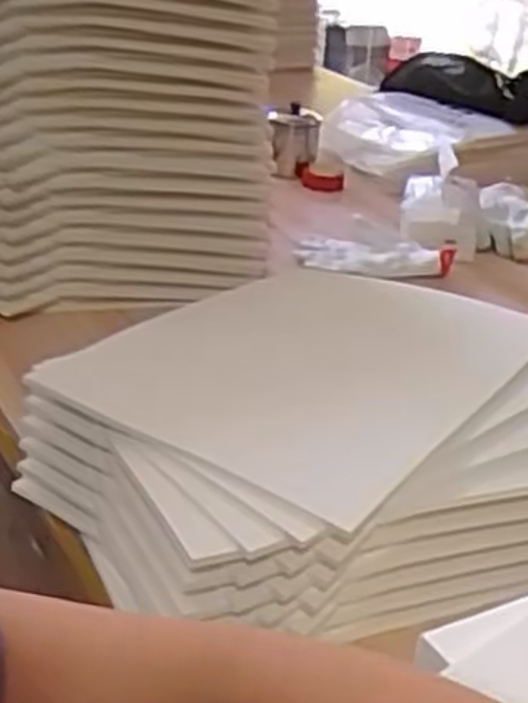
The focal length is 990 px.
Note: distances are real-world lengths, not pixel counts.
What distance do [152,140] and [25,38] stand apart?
17.7 centimetres

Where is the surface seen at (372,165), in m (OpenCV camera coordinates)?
(0.185, -0.316, 1.689)

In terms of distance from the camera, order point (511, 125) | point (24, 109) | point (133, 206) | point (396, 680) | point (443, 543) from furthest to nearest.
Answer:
point (511, 125) > point (133, 206) > point (24, 109) > point (443, 543) > point (396, 680)

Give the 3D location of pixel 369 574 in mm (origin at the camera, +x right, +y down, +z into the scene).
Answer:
(70, 147, 652)

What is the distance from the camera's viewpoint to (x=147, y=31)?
98.9cm

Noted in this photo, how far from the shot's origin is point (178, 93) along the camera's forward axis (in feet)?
3.448

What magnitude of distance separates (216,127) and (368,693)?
0.850 m

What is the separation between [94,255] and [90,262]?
11mm

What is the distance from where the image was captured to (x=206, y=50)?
1.035m

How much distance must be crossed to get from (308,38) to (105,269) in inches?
64.18

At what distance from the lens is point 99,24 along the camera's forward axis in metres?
0.963

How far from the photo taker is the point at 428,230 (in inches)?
54.25

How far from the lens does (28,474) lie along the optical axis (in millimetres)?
755

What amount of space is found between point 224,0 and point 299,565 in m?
0.651

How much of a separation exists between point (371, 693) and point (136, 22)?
0.800m

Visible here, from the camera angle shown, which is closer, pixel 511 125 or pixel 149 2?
pixel 149 2

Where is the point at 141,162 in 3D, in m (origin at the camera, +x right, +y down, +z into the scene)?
(-0.131, -0.203, 1.064)

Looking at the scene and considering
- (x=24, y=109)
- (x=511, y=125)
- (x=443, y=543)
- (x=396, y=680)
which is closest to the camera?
(x=396, y=680)

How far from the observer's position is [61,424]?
2.334 feet

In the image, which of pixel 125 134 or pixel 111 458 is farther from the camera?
pixel 125 134

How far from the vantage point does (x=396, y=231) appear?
1.381 meters

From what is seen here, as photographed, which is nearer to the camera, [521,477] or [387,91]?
[521,477]

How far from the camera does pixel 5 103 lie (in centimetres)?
96.4
